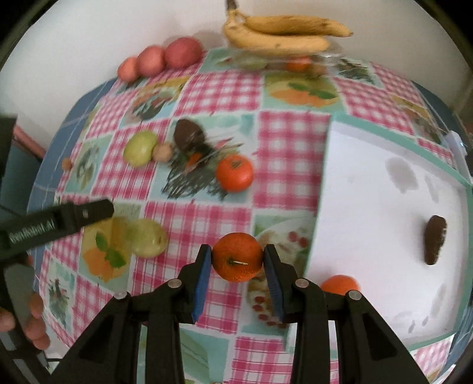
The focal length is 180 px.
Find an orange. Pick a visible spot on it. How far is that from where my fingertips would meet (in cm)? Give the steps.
Where the fingertips would meet: at (237, 253), depth ≈ 12.9 cm
Orange: at (237, 255), depth ≈ 11.1 cm
Ahead = object depth − fingertip depth = 11.1 − 12.9 = -1.8 cm
Right of the fingertips ≈ 0.0 cm
Down from the fingertips ≈ -0.4 cm
Straight-line distance = √(ahead² + right² + down²) = √((-1.8)² + 0.0² + (-0.4)²) = 1.8 cm
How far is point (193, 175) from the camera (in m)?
0.200
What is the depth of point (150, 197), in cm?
20.0
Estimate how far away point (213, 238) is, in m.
0.173
